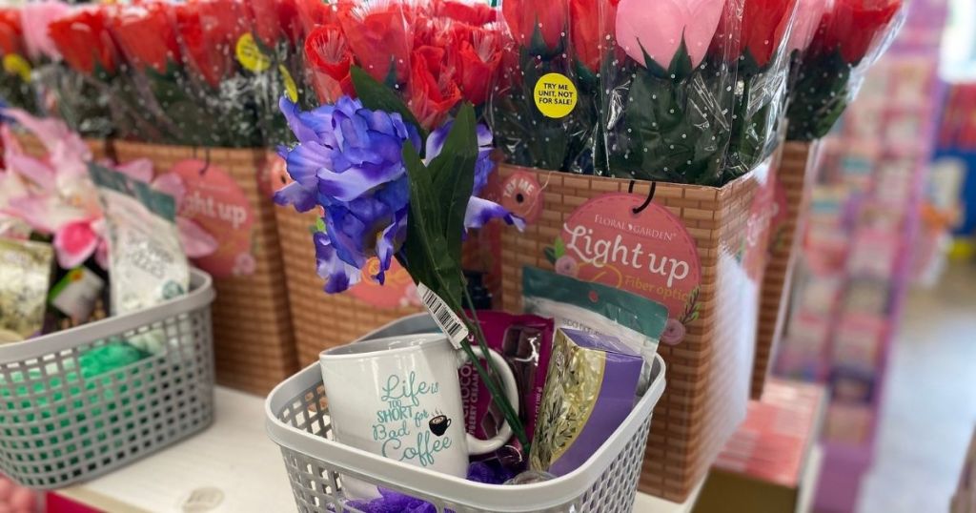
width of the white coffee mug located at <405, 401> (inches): 4.7
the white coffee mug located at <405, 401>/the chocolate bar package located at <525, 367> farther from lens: chocolate bar package
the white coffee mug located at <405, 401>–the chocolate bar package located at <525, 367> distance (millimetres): 119
